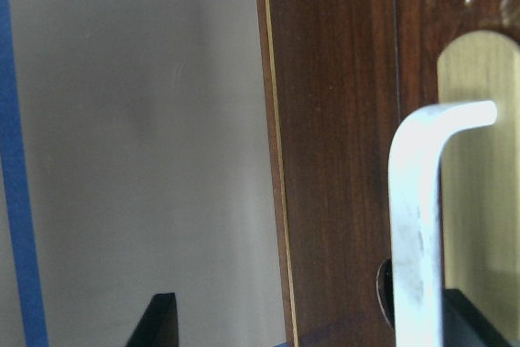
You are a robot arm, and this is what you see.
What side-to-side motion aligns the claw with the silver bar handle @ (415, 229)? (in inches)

Close to 1 inch right.

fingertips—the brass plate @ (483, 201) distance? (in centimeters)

It measures 7 centimeters.

